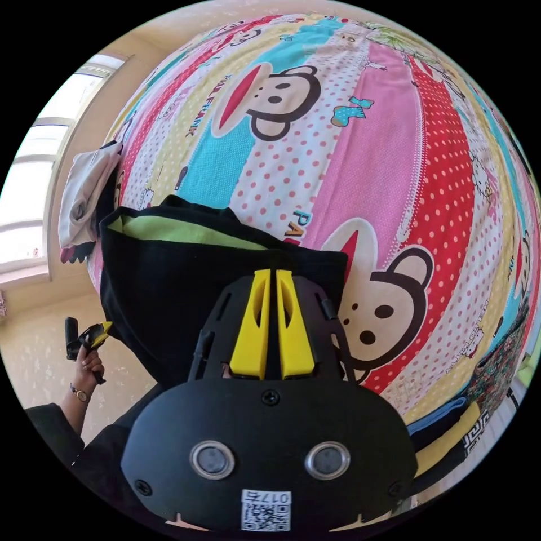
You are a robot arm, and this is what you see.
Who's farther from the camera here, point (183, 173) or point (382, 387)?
Point (183, 173) is farther.
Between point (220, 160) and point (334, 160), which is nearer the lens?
Point (334, 160) is nearer.
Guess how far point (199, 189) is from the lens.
I'd estimate 23.5 centimetres.
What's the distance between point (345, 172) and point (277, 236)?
Looks like 12.9 centimetres.
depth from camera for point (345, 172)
It's about 16.7 centimetres away.
